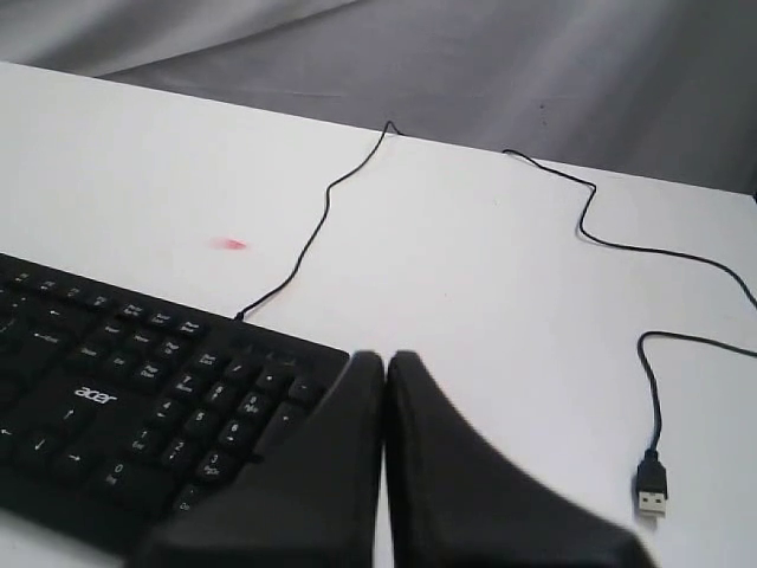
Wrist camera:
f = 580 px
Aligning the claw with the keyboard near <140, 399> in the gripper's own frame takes 4.8 inches left and 3.9 inches down.
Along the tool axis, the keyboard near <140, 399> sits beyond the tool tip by 6.2 inches.
